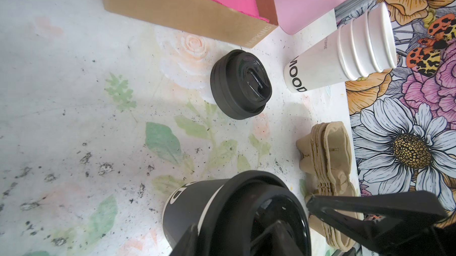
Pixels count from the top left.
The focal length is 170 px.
With the gripper as reference, the white paper cup at column 382, row 37 sits to the right.
Moving straight along its axis, the tool tip reaches the level of the white paper cup at column 382, row 37 after 7.7 inches.
